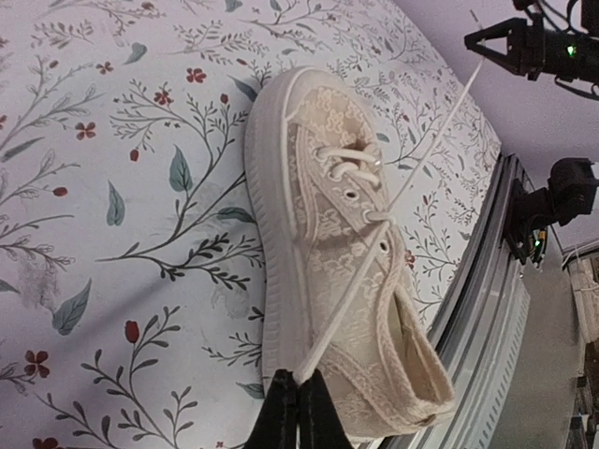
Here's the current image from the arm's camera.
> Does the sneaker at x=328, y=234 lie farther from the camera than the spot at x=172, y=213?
No
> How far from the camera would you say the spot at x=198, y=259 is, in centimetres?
17.2
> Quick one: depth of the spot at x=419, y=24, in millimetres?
556
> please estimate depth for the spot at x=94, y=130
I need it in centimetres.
16.1
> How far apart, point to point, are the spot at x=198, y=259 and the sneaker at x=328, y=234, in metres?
0.074
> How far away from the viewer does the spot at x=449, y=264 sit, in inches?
11.6
